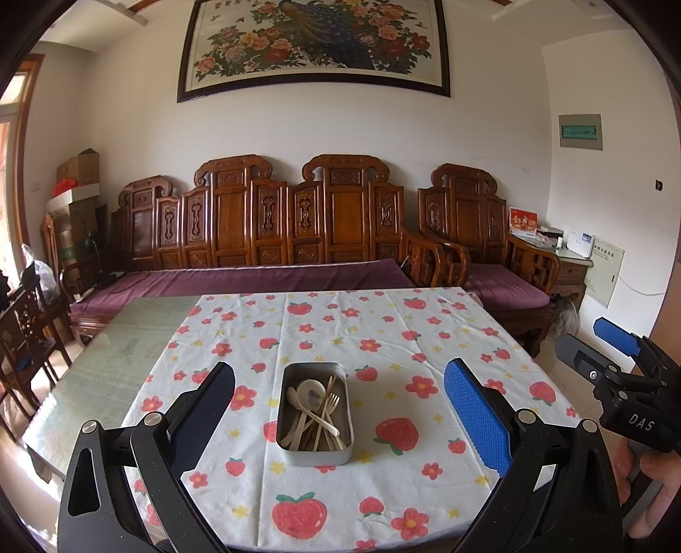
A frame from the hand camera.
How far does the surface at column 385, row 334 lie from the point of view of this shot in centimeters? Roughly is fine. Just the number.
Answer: 70
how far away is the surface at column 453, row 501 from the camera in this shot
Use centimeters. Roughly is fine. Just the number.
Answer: 28
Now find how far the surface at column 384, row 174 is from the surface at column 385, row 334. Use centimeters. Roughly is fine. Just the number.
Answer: 112
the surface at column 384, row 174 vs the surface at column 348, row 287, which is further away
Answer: surface at column 384, row 174
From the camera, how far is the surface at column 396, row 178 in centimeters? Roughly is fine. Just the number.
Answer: 151
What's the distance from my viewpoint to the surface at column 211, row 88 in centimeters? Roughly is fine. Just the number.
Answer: 114
